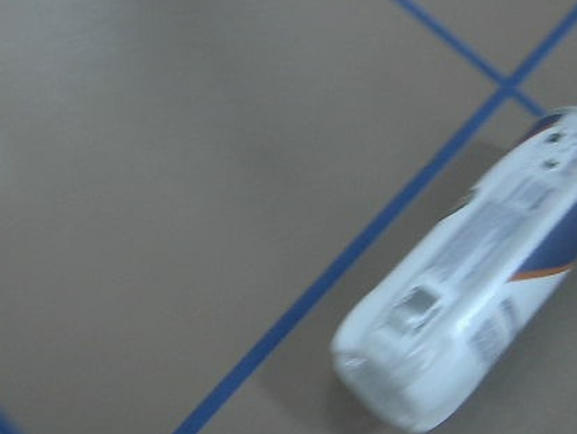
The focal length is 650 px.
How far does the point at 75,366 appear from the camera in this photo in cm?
35.6

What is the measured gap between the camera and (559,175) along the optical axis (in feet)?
1.291

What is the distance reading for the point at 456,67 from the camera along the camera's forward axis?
497mm

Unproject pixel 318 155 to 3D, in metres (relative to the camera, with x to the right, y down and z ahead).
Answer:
(0.020, -0.042, 0.443)

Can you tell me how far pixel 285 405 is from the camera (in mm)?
376

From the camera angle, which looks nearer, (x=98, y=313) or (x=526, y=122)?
(x=98, y=313)

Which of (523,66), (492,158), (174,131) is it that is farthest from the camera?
(523,66)

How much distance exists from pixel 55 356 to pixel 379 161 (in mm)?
247

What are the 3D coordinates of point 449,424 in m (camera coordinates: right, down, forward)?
(0.096, 0.125, 0.395)

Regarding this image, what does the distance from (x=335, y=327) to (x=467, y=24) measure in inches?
10.53

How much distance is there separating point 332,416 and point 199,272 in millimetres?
116

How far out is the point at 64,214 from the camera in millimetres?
387

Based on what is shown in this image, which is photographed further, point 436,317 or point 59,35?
point 59,35

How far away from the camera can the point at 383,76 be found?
48.0 cm

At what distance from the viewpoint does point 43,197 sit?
15.28 inches

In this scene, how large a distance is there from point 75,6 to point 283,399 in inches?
11.81

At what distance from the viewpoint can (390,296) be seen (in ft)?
1.158

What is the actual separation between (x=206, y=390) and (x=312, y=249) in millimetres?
112

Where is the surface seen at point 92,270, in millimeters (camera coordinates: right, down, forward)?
(-117, 32, 379)

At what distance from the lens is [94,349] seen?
362 mm

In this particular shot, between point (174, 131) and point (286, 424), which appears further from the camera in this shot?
point (174, 131)

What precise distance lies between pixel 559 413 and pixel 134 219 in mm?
290

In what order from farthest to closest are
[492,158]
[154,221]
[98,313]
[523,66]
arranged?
[523,66]
[492,158]
[154,221]
[98,313]
